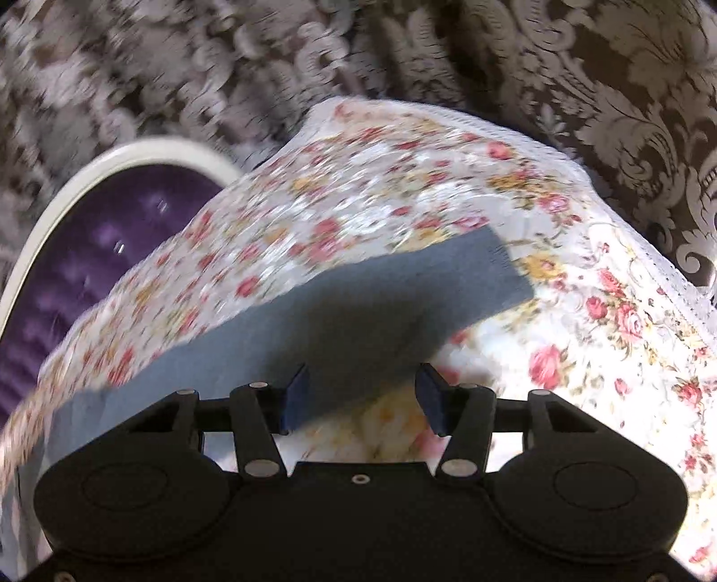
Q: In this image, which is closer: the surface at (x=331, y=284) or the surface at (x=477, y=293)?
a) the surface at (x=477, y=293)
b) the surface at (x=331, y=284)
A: a
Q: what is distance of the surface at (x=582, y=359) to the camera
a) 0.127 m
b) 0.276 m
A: a
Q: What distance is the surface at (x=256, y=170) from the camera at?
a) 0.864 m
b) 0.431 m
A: b
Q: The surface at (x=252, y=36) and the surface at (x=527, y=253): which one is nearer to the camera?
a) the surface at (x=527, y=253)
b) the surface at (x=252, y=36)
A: a
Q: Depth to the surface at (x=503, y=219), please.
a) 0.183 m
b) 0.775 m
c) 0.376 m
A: a
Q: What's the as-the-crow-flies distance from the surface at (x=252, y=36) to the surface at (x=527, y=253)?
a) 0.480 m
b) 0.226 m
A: a
